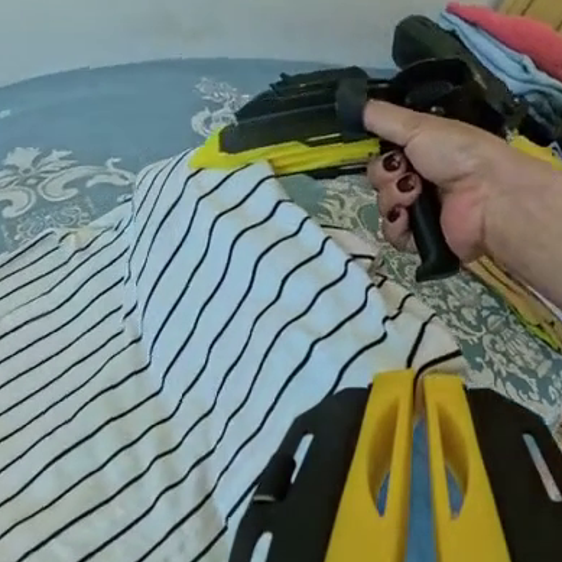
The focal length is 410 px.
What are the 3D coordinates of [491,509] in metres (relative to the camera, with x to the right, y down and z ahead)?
(0.039, 0.044, 0.062)

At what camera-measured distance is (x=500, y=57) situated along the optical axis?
0.89 m

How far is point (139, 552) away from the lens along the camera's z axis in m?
0.24

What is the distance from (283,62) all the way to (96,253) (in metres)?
0.86

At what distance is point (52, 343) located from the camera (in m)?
0.36

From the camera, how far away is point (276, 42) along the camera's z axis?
1.04m

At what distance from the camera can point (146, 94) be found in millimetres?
766

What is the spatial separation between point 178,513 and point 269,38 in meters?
1.10

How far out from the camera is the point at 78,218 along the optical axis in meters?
0.50

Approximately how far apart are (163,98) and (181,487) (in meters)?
0.71

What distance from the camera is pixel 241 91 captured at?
86.1cm

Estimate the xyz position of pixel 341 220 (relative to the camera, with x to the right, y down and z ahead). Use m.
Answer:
(0.085, -0.090, 0.599)

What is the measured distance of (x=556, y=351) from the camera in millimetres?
484

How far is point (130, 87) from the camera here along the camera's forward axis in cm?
77.5

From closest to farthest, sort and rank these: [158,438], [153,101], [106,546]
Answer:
[106,546] < [158,438] < [153,101]

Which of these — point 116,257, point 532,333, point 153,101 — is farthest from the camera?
point 153,101

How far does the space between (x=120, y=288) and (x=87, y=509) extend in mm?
208

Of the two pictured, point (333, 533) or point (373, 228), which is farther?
point (373, 228)

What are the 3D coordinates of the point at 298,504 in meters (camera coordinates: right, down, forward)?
(0.001, 0.045, 0.075)

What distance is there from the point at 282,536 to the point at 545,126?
1.20 metres

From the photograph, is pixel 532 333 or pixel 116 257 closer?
pixel 116 257

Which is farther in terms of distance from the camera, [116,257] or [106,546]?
[116,257]

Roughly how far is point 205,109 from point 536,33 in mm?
835
